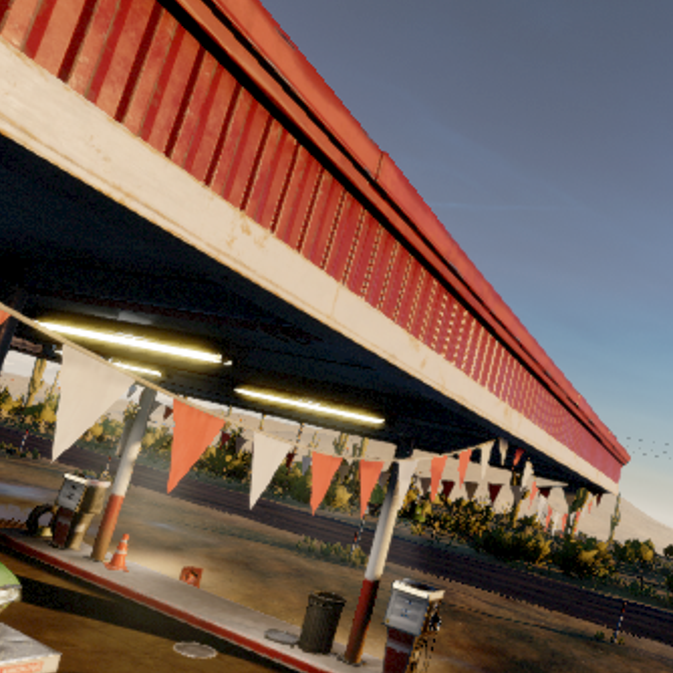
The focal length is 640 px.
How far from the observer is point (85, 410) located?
94.2 inches

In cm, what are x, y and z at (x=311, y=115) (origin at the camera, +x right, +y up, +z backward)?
(-7, 82, -251)

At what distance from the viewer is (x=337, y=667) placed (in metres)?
10.2

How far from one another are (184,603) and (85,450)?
112 feet

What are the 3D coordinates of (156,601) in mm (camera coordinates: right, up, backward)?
(-3165, -4859, -12140)

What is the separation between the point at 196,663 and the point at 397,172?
910cm

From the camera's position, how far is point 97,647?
31.8 feet

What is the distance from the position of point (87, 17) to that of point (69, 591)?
12.4 metres

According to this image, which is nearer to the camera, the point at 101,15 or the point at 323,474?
the point at 101,15

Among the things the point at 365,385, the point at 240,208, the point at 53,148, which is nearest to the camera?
the point at 53,148

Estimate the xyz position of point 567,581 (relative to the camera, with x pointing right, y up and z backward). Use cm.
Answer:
(1075, -1137, -2790)

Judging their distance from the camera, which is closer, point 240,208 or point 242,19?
point 242,19

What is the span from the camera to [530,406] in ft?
18.9

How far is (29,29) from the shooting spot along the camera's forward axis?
5.75ft

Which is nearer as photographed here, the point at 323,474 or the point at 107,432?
the point at 323,474

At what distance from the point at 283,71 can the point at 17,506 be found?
19628mm

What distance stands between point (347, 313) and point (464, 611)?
1560cm

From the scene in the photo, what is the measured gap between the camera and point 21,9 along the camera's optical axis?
68.1 inches

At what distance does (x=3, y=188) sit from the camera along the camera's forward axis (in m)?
3.42

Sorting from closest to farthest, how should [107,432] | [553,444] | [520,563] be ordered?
[553,444] < [520,563] < [107,432]

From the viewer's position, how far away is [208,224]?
2258mm

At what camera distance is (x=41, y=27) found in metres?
1.77

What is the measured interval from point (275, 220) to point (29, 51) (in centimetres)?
98
